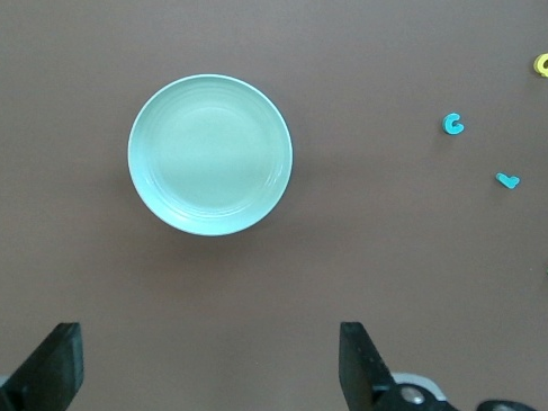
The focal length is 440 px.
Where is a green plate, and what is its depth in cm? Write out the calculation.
Position in the image: (209, 142)
Edge pixels: (128, 154), (292, 154)
Apparent size = 292 − 128 = 164 px
True size ≈ 19.6 cm
Depth = focal length × true size ÷ apparent size = 440 × 19.6 ÷ 164 = 52.6 cm
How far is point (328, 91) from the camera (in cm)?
53.2
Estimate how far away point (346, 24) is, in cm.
51.6
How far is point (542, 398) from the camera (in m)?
0.621
